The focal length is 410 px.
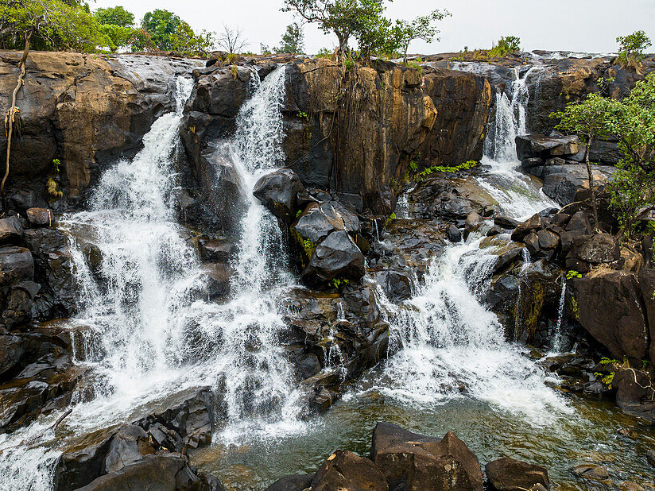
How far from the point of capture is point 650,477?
8480mm

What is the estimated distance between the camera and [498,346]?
1295 cm

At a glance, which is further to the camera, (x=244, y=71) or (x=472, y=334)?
(x=244, y=71)

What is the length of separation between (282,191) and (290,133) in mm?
3498

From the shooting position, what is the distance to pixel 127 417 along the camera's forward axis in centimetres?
866

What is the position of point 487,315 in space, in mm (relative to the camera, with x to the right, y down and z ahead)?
(4845, 2155, 13251)

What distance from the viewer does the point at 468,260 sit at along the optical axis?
14.3 metres

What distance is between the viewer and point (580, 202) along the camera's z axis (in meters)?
14.2

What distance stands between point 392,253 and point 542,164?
1021 cm

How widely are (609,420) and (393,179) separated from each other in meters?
11.6

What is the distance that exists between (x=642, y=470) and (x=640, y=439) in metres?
1.13

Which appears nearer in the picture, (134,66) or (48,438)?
(48,438)

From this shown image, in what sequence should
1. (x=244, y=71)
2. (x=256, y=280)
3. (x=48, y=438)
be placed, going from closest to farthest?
1. (x=48, y=438)
2. (x=256, y=280)
3. (x=244, y=71)

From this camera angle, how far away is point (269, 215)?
560 inches

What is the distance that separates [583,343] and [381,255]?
6.41m

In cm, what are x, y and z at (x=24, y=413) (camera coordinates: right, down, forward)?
(-670, 371, 849)

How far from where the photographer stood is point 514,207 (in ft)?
60.2

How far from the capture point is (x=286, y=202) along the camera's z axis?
14.0 meters

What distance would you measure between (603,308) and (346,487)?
8.94 meters

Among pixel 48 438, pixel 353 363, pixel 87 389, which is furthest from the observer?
pixel 353 363

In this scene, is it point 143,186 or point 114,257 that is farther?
point 143,186

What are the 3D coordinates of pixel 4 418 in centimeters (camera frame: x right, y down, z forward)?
(-690, 369, 815)

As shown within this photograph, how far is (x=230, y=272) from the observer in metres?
13.0
